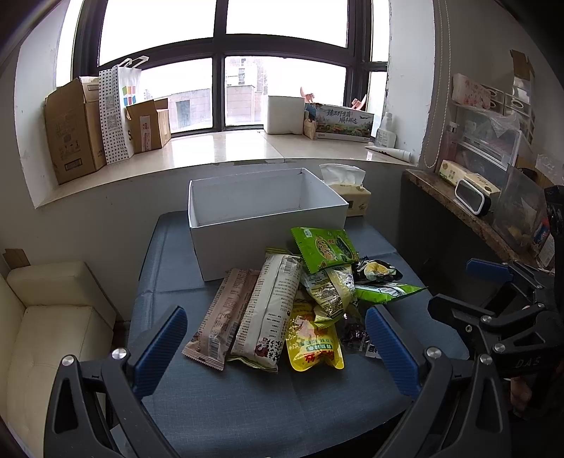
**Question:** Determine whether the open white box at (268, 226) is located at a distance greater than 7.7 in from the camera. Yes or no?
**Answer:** Yes.

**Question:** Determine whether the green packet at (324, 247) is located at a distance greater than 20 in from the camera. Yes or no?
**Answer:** No.

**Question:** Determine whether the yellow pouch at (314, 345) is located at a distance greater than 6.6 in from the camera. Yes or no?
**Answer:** Yes.

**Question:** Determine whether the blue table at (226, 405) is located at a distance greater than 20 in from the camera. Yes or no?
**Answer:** No.

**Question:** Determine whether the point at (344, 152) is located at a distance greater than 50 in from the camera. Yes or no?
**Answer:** No.

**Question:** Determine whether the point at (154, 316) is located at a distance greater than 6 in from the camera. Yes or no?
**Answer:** Yes.

